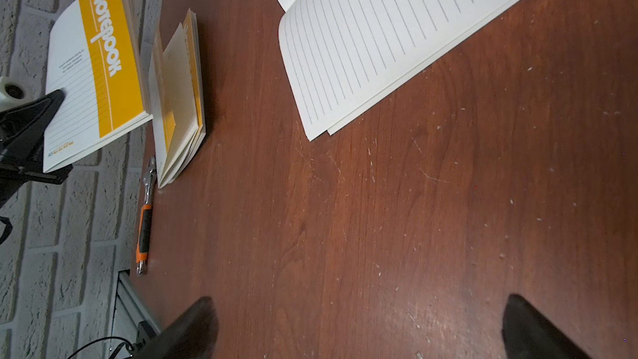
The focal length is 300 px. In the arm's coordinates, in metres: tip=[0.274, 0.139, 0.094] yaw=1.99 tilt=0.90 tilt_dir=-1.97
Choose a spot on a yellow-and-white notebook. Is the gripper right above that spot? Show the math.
Yellow-and-white notebook: pixel (94, 70)
Going straight down, the gripper lands at: (472, 267)
Gap right in the image: about -0.402 m
Gap up in the image: about 0.167 m
Image right, in the arm's axes = (cos(yaw), sin(yaw)) = (cos(1.99), sin(1.99)) = (-0.407, 0.913)
Image up, in the arm's axes = (-sin(yaw), cos(yaw)) = (-0.913, -0.407)
Move = gap right * image right + gap up * image up = -0.402 * (-0.407, 0.913) + 0.167 * (-0.913, -0.407) = (0.011, -0.435) m
New position = tip + move = (0.274, 0.139) + (0.011, -0.435) = (0.285, -0.296) m
Distance to move = sqrt(0.011^2 + (-0.435)^2) = 0.435 m
Lined up (within 0.02 m)? 0.435 >= 0.02, so no
